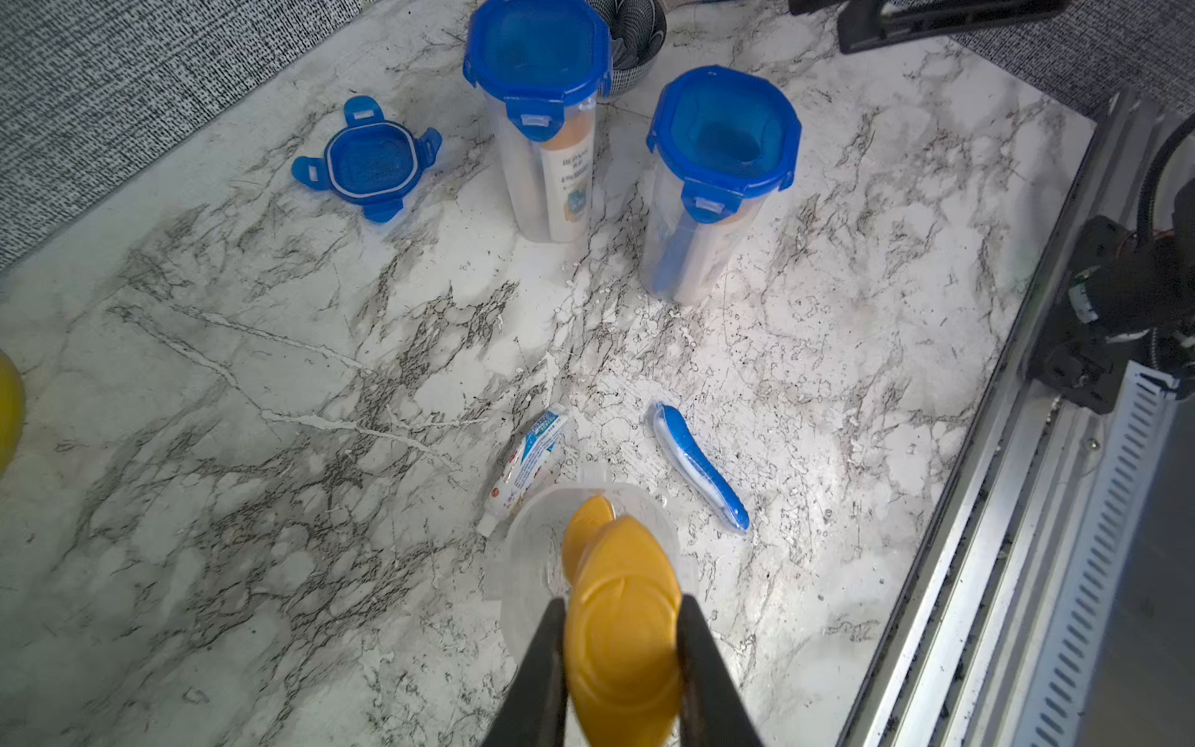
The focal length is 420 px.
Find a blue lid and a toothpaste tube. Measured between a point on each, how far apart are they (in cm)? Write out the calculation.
Blue lid: pixel (724, 133), depth: about 23.6 cm
Toothpaste tube: pixel (520, 468), depth: about 29.9 cm
Offset in the image plane: about 22.9 cm
Depth offset = 29.9 - 23.6 = 6.3 cm
Straight-line distance = sqrt(offset in the image plane^2 + depth offset^2) = sqrt(22.9^2 + 6.3^2) = 23.8 cm
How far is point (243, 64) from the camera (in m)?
0.389
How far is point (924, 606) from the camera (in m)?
0.309
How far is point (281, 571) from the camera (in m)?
0.279
